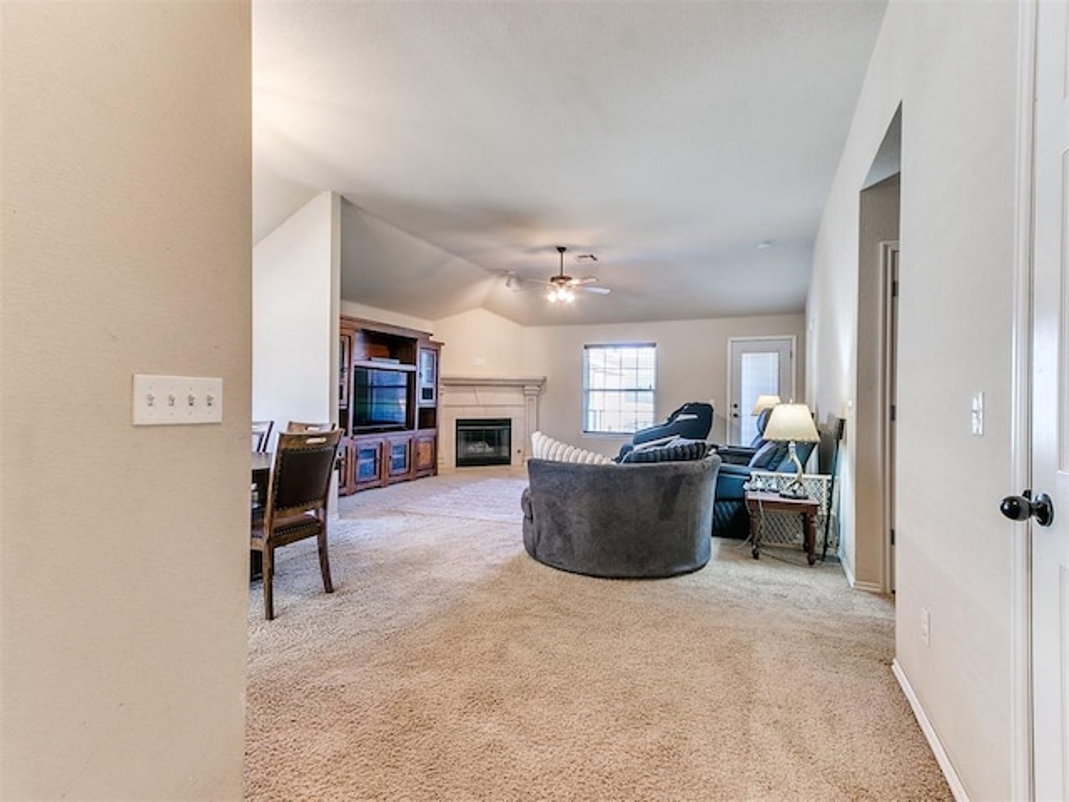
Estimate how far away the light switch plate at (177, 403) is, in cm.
122.5
